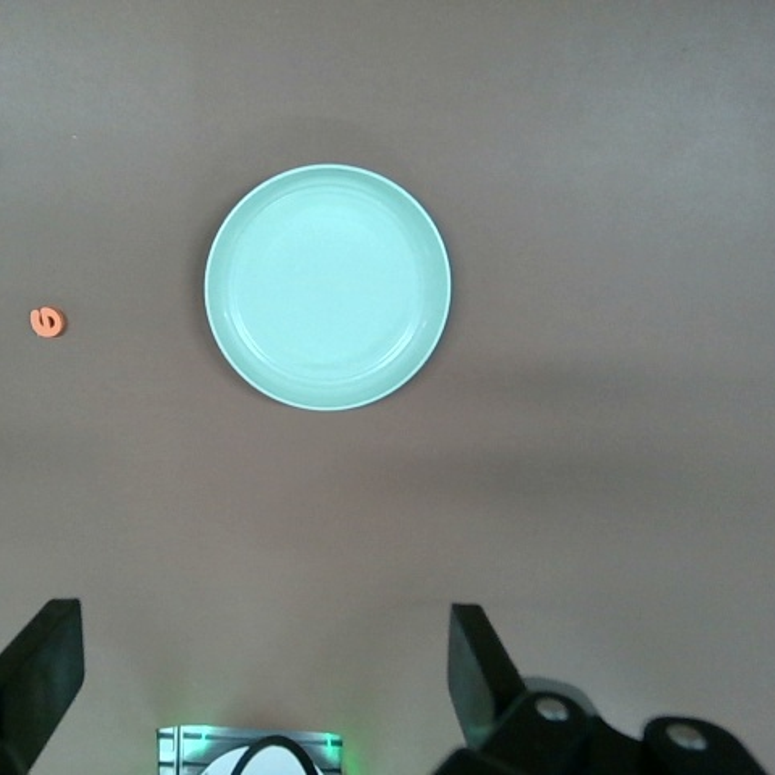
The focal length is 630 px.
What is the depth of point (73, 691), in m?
0.14
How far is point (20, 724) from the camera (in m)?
0.12
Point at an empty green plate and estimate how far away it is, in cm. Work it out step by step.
Position in the image: (328, 288)
Endpoints: (204, 288), (451, 288)
Size in the image = 451 - 204 = 247 px
Actual size ≈ 19.9 cm
Distance = focal length × actual size / size in the image = 630 × 19.9 / 247 = 50.8 cm
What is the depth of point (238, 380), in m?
0.55
